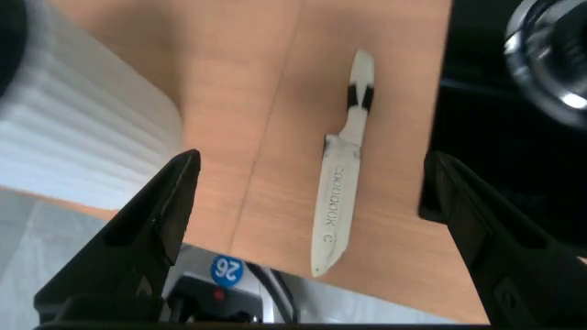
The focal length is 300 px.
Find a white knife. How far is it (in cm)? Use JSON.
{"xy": [341, 157], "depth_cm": 35.6}
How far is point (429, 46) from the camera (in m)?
0.401
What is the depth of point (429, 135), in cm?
36.8
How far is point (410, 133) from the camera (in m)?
0.371
